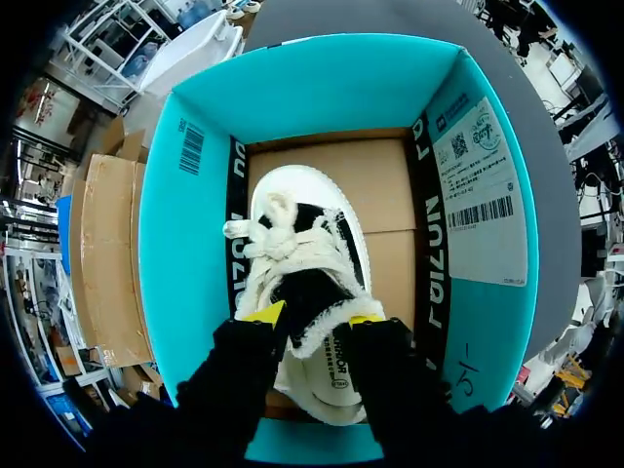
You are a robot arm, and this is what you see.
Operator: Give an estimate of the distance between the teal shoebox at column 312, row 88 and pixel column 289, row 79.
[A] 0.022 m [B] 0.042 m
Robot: A
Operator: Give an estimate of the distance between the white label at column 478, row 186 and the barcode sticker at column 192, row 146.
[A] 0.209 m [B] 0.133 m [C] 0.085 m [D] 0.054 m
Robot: A
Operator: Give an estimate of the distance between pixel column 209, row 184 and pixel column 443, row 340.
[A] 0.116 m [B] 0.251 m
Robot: B
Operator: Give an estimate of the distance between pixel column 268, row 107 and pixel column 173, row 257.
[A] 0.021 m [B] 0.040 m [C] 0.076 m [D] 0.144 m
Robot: D
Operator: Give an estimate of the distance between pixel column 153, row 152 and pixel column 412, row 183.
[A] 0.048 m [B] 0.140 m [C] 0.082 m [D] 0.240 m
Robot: D
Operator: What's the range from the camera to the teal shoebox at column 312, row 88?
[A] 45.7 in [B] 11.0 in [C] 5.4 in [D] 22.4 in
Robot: C
